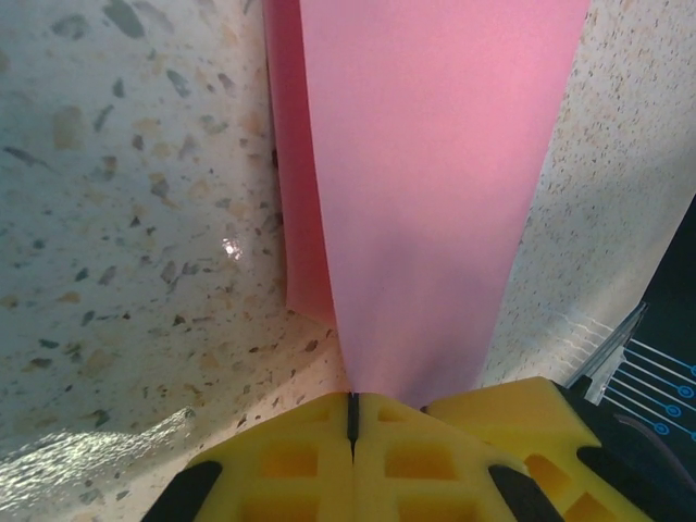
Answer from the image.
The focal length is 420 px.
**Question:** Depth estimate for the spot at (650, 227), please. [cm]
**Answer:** About 35.8 cm.

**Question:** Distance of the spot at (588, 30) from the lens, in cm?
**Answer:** About 13.2 cm.

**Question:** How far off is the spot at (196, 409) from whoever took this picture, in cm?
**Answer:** About 8.5 cm.

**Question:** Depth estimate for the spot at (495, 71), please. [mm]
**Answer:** About 103 mm.

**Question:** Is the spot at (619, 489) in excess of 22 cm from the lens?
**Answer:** No.

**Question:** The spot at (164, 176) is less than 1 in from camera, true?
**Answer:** No.

